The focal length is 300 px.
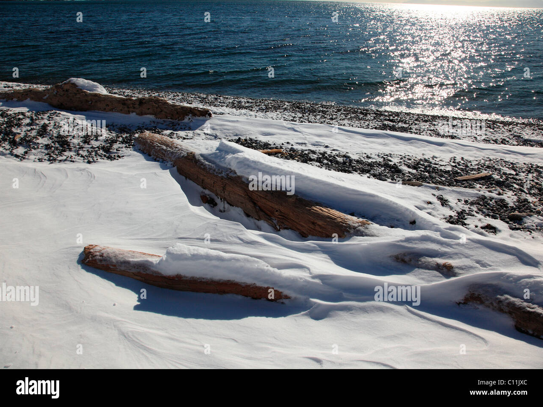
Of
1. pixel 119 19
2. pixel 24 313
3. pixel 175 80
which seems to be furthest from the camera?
pixel 119 19

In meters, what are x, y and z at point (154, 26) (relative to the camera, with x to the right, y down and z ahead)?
(-16.27, -24.63, 41.21)

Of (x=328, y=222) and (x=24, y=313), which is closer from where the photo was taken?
(x=24, y=313)

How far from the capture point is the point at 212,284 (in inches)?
144

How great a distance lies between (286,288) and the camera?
3.59 metres

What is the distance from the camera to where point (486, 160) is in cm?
799

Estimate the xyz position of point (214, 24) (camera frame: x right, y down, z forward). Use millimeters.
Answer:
(-8467, -26757, 44326)

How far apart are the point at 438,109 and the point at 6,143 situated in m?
17.1

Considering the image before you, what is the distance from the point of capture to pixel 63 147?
7.74 metres

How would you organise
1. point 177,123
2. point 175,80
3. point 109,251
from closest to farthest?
point 109,251 → point 177,123 → point 175,80

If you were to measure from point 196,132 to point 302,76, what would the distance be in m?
12.8

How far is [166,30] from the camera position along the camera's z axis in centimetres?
3748

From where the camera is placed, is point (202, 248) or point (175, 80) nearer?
point (202, 248)

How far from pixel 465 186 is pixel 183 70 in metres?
19.9

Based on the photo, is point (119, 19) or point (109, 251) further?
point (119, 19)

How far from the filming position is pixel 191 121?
9.86 m

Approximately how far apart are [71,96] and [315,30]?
4016cm

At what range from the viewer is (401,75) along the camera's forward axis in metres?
20.0

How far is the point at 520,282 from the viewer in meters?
3.38

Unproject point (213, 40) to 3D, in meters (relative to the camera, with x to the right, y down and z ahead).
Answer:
(-6.13, -17.10, 31.15)

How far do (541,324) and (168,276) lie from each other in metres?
4.16

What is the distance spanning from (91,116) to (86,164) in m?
3.59

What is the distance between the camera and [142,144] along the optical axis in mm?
7893
